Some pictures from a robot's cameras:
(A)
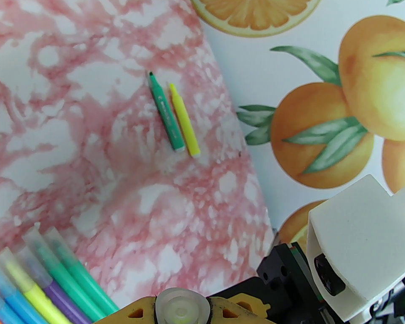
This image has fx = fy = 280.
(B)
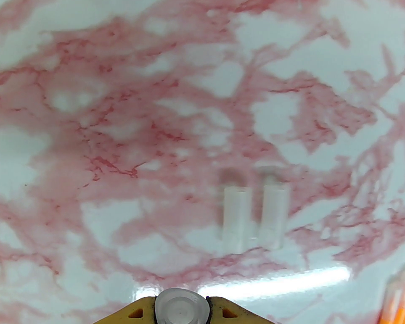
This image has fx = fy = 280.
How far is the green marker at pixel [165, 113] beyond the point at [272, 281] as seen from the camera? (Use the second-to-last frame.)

The green marker at pixel [165, 113] is farther by 24.7cm.

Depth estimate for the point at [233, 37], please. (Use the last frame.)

Its depth is about 15.0cm.

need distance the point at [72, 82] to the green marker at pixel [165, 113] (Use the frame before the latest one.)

~15.2cm

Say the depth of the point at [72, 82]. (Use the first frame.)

26.9cm from the camera.

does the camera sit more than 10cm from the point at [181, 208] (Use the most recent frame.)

Yep

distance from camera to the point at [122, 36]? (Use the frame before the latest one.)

Approximately 36.5cm.

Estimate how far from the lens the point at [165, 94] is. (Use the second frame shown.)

Its depth is about 15.1cm.

